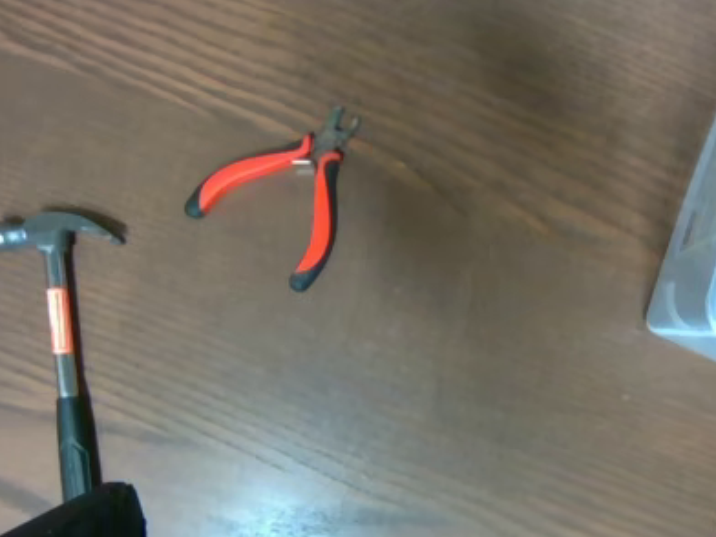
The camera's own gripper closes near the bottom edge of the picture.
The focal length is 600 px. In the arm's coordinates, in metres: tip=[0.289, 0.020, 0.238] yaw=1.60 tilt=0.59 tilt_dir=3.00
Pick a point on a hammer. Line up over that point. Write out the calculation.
Hammer: at (48, 231)
Spot straight below the gripper: (380, 421)
Offset right in the picture: about -0.185 m
Offset up in the picture: about 0.102 m
Picture right, in the arm's axes = (cos(yaw), sin(yaw)) = (cos(1.60), sin(1.60)) = (-0.029, 1.000)
Picture up, in the arm's axes = (-sin(yaw), cos(yaw)) = (-1.000, -0.029)
Move = offset right * picture right + offset up * picture up = -0.185 * (-0.029, 1.000) + 0.102 * (-1.000, -0.029) = (-0.097, -0.188) m
New position = tip + move = (0.289, 0.020) + (-0.097, -0.188) = (0.192, -0.168) m
Length of the move = sqrt((-0.097)^2 + (-0.188)^2) = 0.212 m
Already lined up (within 0.02 m)? 0.212 >= 0.02, so no
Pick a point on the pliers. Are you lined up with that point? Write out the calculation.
Pliers: at (318, 152)
Spot straight below the gripper: (380, 421)
Offset right in the picture: about -0.040 m
Offset up in the picture: about 0.156 m
Picture right, in the arm's axes = (cos(yaw), sin(yaw)) = (cos(1.60), sin(1.60)) = (-0.029, 1.000)
Picture up, in the arm's axes = (-sin(yaw), cos(yaw)) = (-1.000, -0.029)
Move = offset right * picture right + offset up * picture up = -0.040 * (-0.029, 1.000) + 0.156 * (-1.000, -0.029) = (-0.155, -0.045) m
New position = tip + move = (0.289, 0.020) + (-0.155, -0.045) = (0.134, -0.025) m
Length of the move = sqrt((-0.155)^2 + (-0.045)^2) = 0.161 m
Lined up (within 0.02 m)? 0.161 >= 0.02, so no
